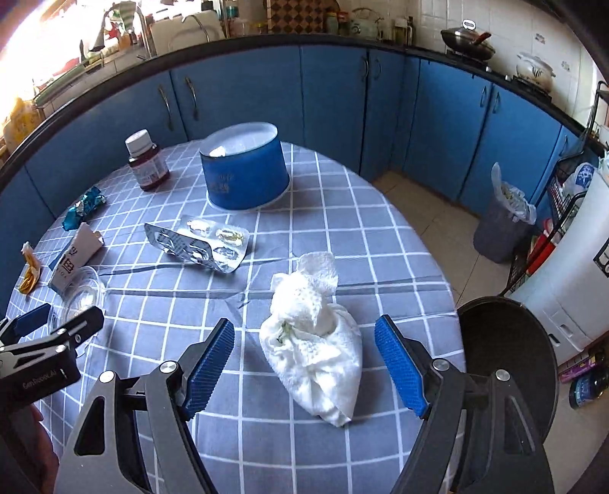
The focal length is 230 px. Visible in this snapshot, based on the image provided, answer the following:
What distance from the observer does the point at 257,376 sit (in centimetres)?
11.3

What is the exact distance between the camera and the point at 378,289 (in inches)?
5.58

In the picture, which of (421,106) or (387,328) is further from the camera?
(421,106)

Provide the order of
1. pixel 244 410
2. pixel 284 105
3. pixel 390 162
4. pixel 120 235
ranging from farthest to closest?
pixel 390 162 → pixel 284 105 → pixel 120 235 → pixel 244 410

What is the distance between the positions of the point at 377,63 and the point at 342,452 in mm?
1113

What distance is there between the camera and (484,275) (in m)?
0.829

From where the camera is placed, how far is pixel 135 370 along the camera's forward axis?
10.9 centimetres

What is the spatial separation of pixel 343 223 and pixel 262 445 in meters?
0.159

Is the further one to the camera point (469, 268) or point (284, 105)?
point (469, 268)

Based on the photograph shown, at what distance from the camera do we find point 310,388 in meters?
0.095

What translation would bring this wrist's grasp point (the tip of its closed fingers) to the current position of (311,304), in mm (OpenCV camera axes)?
(2, -16, -24)

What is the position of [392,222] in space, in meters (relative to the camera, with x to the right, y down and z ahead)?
(0.071, -0.029, 0.177)

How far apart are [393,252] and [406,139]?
49.69 inches

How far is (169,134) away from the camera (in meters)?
0.410

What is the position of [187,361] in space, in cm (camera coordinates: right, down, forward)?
(-4.6, 4.0, 7.6)

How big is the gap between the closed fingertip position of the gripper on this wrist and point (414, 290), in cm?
7.3

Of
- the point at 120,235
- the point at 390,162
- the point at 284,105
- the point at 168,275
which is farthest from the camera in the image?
the point at 390,162

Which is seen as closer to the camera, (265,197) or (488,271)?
(265,197)

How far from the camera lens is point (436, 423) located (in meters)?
0.045

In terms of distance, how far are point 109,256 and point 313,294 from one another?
20.7 cm

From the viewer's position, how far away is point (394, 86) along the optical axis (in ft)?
2.774

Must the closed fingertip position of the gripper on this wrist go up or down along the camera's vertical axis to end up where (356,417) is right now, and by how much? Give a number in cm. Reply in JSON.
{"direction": "down", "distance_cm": 4.4}

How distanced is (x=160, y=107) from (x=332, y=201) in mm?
458

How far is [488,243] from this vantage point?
84.7cm

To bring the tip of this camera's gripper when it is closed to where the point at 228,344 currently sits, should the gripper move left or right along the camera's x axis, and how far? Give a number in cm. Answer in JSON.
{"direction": "left", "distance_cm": 3.9}

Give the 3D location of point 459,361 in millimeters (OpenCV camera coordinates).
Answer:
(92, 62, 107)

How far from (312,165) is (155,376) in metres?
0.229
